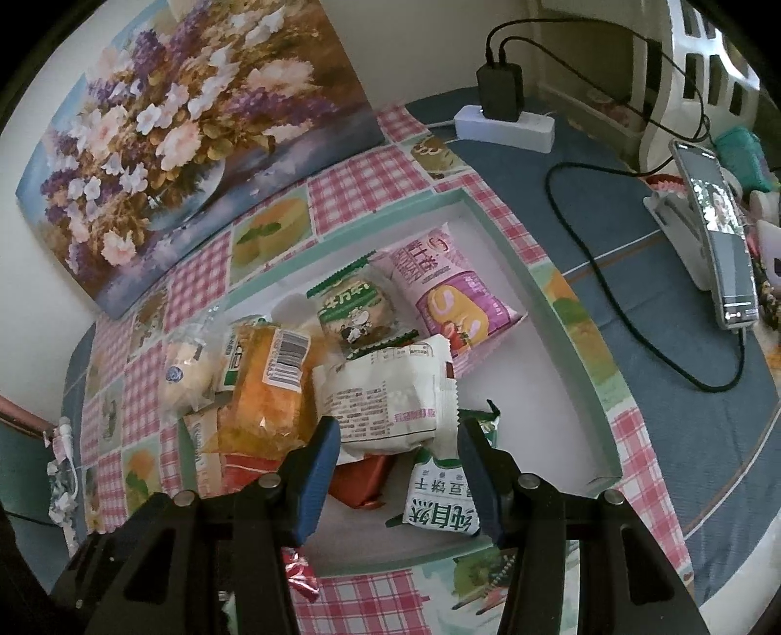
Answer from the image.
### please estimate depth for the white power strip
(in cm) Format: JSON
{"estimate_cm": 23.5}

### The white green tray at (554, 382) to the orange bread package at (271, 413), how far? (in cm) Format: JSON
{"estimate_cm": 16.5}

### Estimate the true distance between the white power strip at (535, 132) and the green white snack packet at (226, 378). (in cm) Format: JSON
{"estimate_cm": 37.6}

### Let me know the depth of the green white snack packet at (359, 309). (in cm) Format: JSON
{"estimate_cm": 20.0}

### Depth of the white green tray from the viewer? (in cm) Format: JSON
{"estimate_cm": 16.4}

